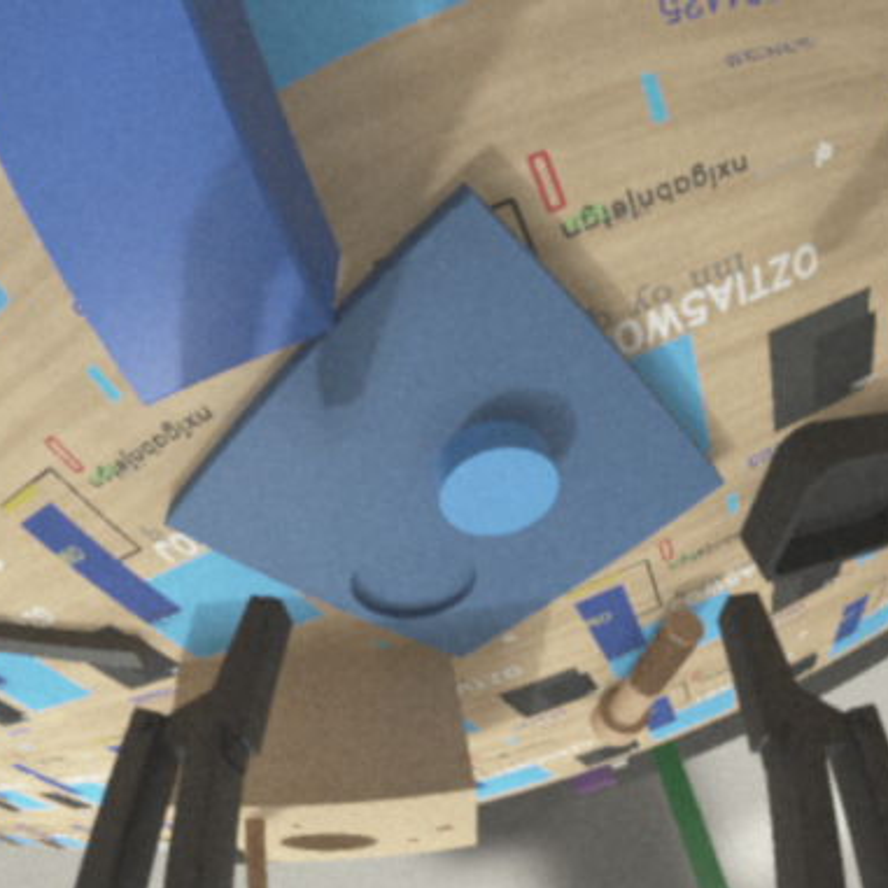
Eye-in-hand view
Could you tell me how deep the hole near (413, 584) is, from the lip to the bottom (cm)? 0.4 cm.
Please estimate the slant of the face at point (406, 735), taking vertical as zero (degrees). 0°.
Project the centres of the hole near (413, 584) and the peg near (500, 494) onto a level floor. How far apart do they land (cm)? 5.5 cm.
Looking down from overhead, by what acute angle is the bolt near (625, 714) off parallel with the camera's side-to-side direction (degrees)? 85°.
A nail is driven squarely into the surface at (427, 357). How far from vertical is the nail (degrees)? 0°.
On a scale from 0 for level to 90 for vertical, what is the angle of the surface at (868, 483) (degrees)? 0°.
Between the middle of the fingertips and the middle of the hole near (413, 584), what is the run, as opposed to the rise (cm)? 5.3 cm.
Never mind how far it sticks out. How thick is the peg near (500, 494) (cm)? 3.2 cm.
